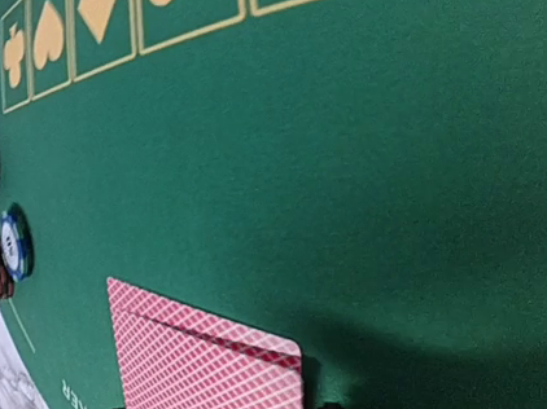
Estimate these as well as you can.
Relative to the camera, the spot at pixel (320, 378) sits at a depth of 0.102 meters.
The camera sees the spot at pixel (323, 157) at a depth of 0.093 meters.
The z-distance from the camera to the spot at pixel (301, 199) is 0.098 meters.
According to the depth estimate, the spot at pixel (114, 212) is 0.148 meters from the camera.
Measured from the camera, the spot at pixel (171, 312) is 0.135 meters away.
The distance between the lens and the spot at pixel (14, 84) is 0.196 meters.
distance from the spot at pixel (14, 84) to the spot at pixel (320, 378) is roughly 0.200 meters
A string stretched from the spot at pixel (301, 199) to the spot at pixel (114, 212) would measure 0.079 meters.
